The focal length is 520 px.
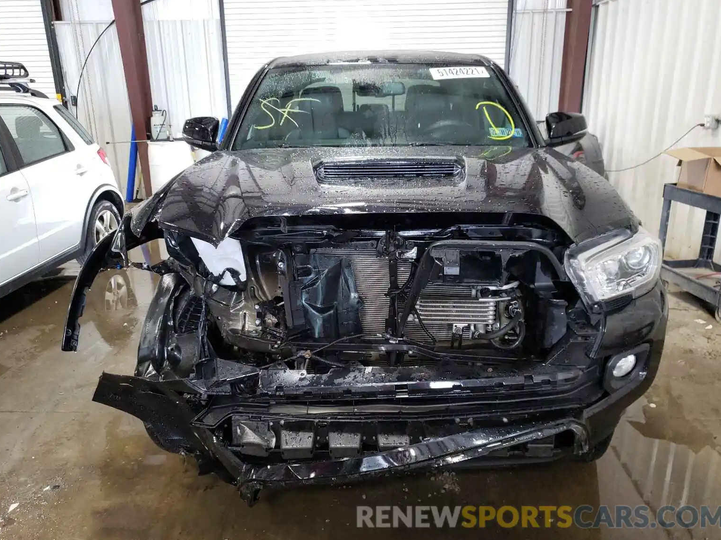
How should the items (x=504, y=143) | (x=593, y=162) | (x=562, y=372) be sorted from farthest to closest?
(x=593, y=162)
(x=504, y=143)
(x=562, y=372)

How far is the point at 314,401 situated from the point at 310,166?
34.1 inches

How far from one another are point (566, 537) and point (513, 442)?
61cm

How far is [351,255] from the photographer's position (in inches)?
69.3

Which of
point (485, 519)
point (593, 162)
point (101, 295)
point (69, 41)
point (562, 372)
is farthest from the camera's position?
point (69, 41)

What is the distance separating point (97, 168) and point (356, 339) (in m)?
3.49

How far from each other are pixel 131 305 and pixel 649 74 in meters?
4.92

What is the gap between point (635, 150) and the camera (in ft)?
16.6

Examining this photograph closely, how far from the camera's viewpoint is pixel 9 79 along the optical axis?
433 cm

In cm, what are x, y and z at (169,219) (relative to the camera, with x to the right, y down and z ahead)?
(-58, -15, 159)

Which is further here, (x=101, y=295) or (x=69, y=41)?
(x=69, y=41)

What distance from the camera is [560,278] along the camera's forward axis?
5.25 ft

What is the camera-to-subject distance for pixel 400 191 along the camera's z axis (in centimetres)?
163

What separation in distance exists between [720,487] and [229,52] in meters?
6.84

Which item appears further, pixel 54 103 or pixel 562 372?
pixel 54 103

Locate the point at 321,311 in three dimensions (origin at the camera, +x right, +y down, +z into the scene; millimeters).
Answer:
(-129, 137, 1745)

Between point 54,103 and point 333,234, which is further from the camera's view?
point 54,103

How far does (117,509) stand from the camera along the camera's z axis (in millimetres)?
1951

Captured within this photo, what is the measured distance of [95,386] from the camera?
276 cm

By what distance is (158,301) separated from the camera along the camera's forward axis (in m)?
1.89

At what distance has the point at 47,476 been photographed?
2132 millimetres

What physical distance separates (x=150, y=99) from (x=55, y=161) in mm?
3838

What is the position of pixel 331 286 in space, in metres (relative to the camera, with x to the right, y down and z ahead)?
(-0.10, 0.06, 1.76)
